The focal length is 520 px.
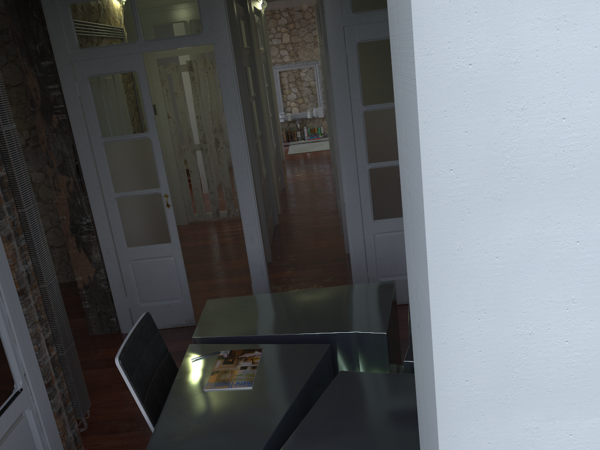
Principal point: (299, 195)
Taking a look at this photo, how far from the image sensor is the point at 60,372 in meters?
2.71

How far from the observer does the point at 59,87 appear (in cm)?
378

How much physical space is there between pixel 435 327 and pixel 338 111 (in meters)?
2.87

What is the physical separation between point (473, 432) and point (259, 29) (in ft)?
23.3

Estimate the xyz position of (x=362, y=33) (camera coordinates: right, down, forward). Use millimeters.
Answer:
(439, -1136, 3618)

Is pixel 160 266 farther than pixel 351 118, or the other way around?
pixel 160 266

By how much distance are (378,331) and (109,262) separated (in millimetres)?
2431

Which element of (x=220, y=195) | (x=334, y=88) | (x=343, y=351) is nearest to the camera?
(x=343, y=351)

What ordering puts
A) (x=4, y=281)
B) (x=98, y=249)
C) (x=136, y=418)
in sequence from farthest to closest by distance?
1. (x=98, y=249)
2. (x=136, y=418)
3. (x=4, y=281)

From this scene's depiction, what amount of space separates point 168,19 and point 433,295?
3.22m

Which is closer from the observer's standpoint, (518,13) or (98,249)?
(518,13)

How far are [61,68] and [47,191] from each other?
1.98m

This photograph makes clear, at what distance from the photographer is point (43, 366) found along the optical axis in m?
2.57

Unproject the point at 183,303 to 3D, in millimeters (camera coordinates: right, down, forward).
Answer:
(-949, 875, 4213)

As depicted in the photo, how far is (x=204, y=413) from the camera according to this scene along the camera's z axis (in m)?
2.16

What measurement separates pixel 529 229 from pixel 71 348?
8.44 feet

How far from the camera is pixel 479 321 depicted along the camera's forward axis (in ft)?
3.35

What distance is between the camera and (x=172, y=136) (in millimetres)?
6734

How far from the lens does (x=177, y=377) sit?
8.00 ft

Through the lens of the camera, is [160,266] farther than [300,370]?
Yes

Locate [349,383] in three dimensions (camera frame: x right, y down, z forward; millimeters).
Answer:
(213, 808, 2236)

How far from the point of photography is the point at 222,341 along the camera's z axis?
276 cm

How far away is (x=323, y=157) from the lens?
33.3 ft
